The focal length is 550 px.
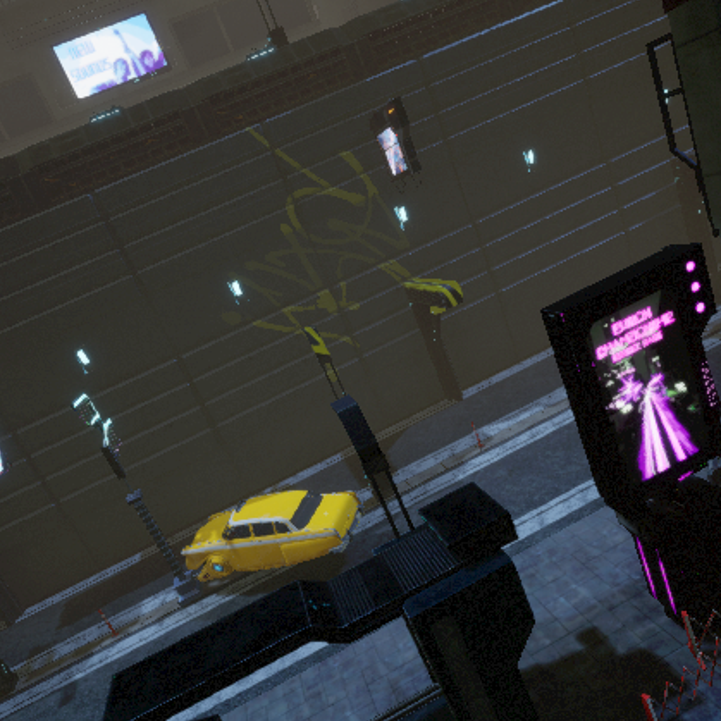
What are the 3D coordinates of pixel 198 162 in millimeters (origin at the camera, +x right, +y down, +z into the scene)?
(-5378, -6531, 18122)

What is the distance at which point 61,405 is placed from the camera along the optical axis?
1845 cm

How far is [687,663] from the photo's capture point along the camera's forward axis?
28.9ft

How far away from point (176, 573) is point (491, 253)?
1565 centimetres

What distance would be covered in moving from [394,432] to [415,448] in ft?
6.42

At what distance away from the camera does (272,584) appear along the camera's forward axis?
14.9m

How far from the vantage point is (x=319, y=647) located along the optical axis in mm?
12029

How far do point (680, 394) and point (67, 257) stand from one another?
1739cm

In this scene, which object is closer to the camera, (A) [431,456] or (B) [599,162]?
(A) [431,456]

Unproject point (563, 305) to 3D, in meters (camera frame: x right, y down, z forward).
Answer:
(2.77, -0.75, 7.71)

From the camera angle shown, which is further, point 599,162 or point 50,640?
point 599,162

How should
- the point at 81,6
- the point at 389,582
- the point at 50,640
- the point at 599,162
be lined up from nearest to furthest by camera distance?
1. the point at 389,582
2. the point at 50,640
3. the point at 599,162
4. the point at 81,6

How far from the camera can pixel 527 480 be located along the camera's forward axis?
14.9 m

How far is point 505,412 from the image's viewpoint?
1908cm

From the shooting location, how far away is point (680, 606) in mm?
8823

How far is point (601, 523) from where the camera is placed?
12360mm

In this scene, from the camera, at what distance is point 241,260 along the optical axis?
19.2 metres

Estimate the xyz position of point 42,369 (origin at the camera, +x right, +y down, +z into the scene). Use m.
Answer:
(-10.75, 0.30, 18.11)

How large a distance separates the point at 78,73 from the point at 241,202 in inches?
733

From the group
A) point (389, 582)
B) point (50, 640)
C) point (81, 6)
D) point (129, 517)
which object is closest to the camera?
point (389, 582)

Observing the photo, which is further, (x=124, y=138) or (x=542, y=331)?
(x=542, y=331)

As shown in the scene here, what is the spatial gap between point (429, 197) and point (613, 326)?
1396 centimetres

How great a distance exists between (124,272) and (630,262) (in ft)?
65.0
